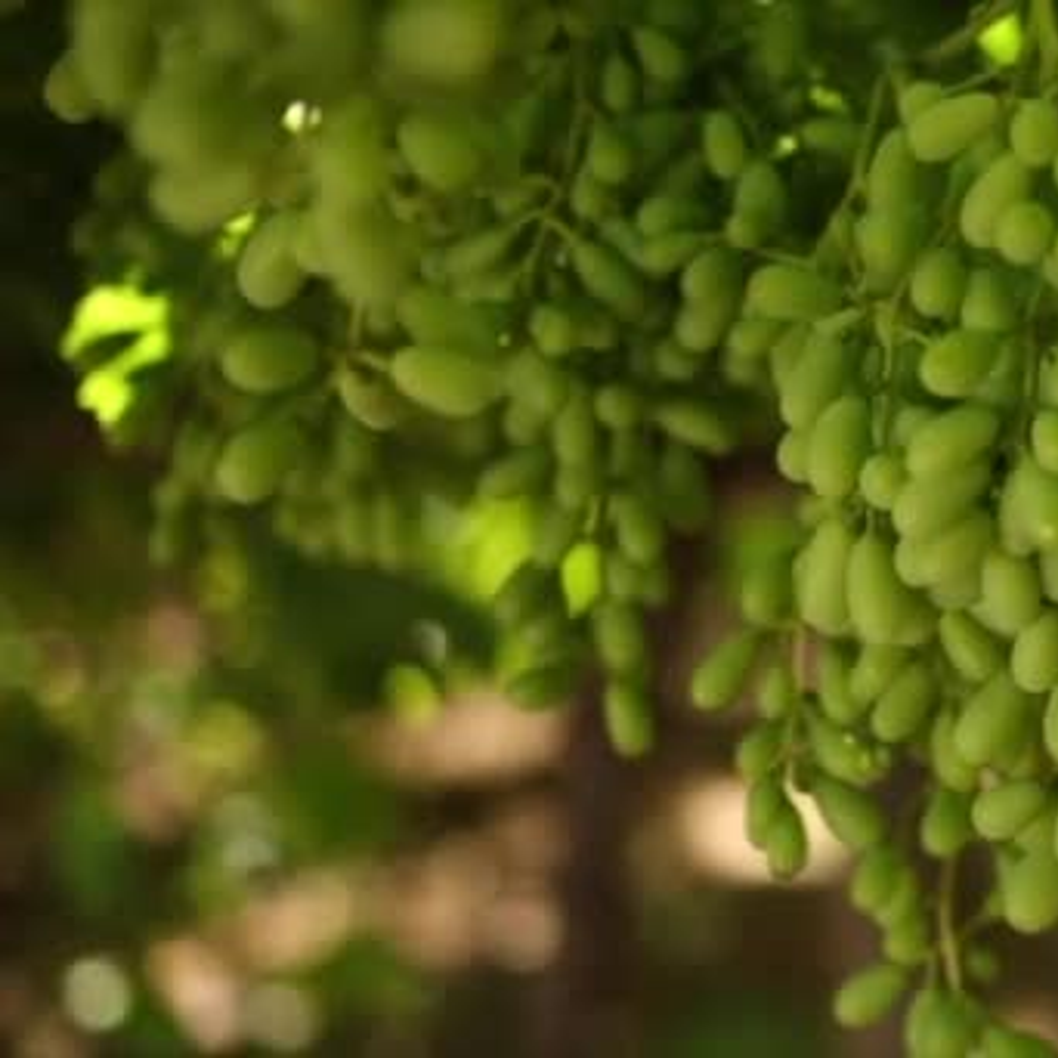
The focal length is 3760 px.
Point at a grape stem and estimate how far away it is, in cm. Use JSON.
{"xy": [948, 923], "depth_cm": 64.4}
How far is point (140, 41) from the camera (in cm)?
50.1
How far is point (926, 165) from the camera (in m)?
0.585
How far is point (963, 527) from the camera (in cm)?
55.5
